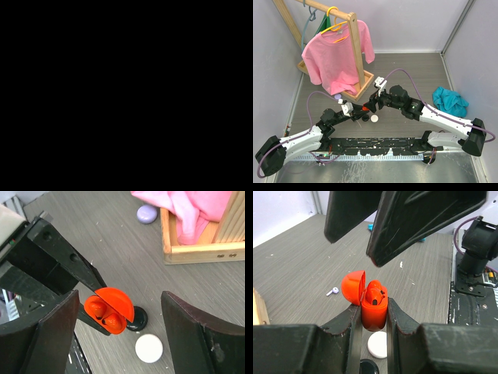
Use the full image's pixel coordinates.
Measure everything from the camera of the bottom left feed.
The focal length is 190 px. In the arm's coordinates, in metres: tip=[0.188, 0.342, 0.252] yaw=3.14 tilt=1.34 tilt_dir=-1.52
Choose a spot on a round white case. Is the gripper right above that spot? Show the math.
Round white case: at (148, 347)
Where the gripper would land: (125, 302)
Error right in the picture ≈ 0.005 m
Error up in the picture ≈ -0.027 m
Picture right, in the arm's axes = (cos(yaw), sin(yaw)) = (cos(3.14), sin(3.14)) = (-1.000, 0.002)
Picture up, in the arm's axes = (-sin(yaw), cos(yaw)) = (-0.002, -1.000)
Move = error right × picture right + error up × picture up = 0.005 × (-1.000, 0.002) + (-0.027) × (-0.002, -1.000) = (-0.005, 0.027) m
New position = tip + move = (0.188, 0.342) + (-0.005, 0.027) = (0.183, 0.369) m
Length of the move = √((-0.005)² + 0.027²) = 0.027 m
Lined up (within 0.02 m)? 0.027 ≥ 0.02, so no
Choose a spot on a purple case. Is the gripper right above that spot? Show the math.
Purple case: at (147, 214)
Where the gripper would land: (125, 302)
Error right in the picture ≈ 0.022 m
Error up in the picture ≈ 0.266 m
Picture right, in the arm's axes = (cos(yaw), sin(yaw)) = (cos(3.14), sin(3.14)) = (-1.000, 0.002)
Picture up, in the arm's axes = (-sin(yaw), cos(yaw)) = (-0.002, -1.000)
Move = error right × picture right + error up × picture up = 0.022 × (-1.000, 0.002) + 0.266 × (-0.002, -1.000) = (-0.023, -0.266) m
New position = tip + move = (0.188, 0.342) + (-0.023, -0.266) = (0.165, 0.076) m
Length of the move = √((-0.023)² + (-0.266)²) = 0.267 m
Lined up (within 0.02 m)? 0.267 ≥ 0.02, so no
